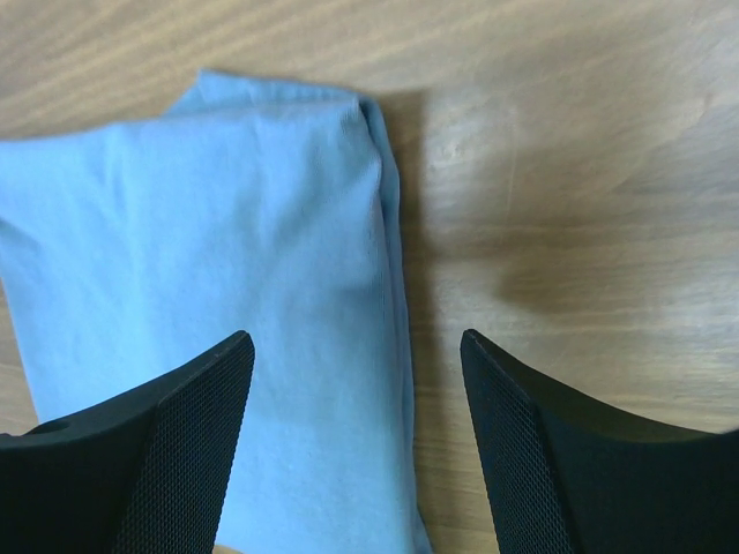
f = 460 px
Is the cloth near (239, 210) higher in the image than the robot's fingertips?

Yep.

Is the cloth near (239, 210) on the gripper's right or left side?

Left, as far as I can tell.

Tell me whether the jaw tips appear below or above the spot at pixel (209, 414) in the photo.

The jaw tips appear above the spot at pixel (209, 414) in the photo.

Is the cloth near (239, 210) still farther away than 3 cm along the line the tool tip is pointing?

Yep

